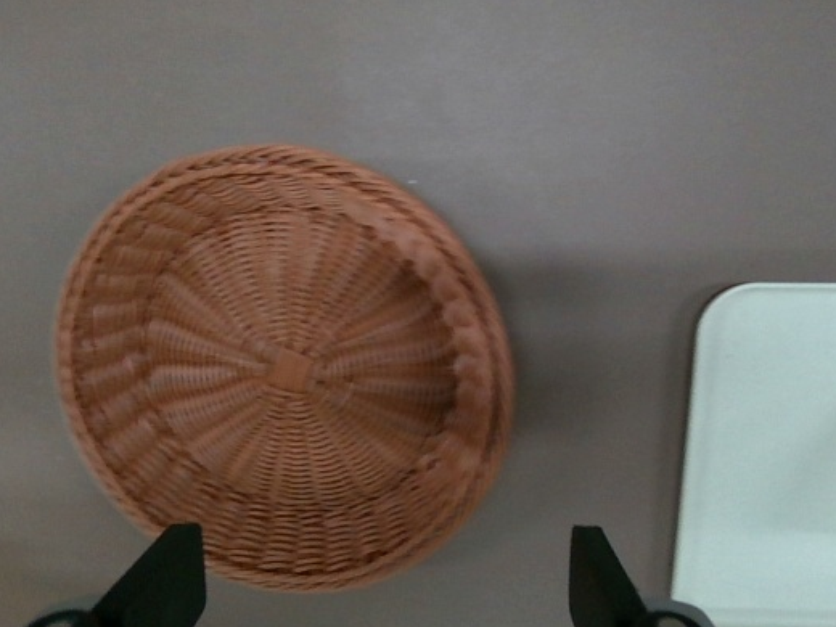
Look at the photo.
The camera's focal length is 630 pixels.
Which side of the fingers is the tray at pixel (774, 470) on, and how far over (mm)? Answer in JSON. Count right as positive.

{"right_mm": 247}

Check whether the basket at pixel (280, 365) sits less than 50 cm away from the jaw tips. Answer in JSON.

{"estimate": true}

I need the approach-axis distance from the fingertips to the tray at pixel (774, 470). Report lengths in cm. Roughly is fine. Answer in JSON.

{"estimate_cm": 26}

